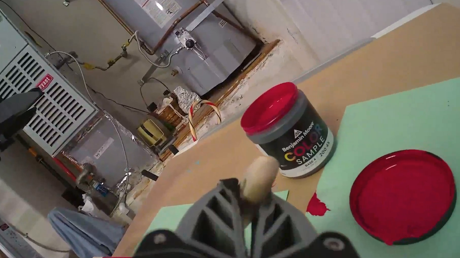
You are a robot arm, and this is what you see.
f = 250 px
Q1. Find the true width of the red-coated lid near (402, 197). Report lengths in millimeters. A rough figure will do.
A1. 71

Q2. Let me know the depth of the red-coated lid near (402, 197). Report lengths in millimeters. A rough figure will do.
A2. 159

